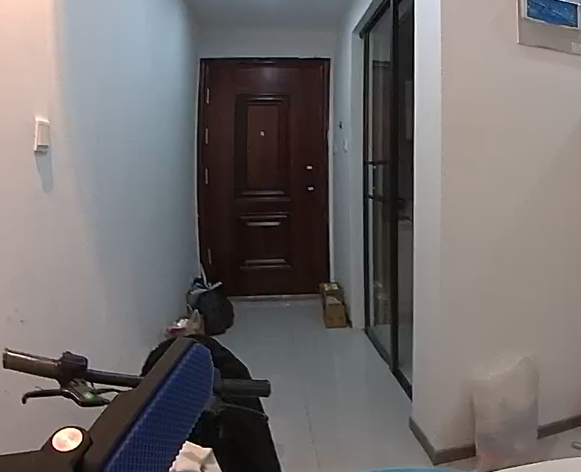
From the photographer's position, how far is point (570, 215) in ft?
4.937

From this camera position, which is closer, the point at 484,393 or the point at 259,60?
the point at 484,393

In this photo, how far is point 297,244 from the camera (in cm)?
417.9

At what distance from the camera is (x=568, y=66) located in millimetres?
1441

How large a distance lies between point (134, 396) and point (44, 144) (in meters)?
1.325

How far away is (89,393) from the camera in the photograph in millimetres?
660

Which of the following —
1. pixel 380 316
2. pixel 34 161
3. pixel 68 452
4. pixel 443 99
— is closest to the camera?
pixel 68 452

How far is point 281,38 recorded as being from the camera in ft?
12.942

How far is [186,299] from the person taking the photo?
341.4cm

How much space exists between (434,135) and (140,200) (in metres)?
1.504

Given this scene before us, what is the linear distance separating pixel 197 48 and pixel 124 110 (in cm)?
217.2

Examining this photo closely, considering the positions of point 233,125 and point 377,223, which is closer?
point 377,223

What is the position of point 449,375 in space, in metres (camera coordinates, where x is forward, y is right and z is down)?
(1.576, 0.567, 0.524)

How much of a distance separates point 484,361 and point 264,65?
3.292 metres

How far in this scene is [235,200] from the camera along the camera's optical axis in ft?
13.491

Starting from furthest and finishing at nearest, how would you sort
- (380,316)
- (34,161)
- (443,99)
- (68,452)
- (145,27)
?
(380,316), (145,27), (443,99), (34,161), (68,452)

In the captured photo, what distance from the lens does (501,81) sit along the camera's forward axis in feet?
4.746

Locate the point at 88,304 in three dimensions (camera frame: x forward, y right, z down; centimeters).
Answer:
(152.9, -73.5, 24.6)

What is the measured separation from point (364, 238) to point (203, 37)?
237.8 centimetres

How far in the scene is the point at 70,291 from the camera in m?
1.381

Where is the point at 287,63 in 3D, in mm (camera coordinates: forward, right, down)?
(3985, -75, -1550)

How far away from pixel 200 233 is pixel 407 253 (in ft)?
7.480

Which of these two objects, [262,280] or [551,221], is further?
[262,280]
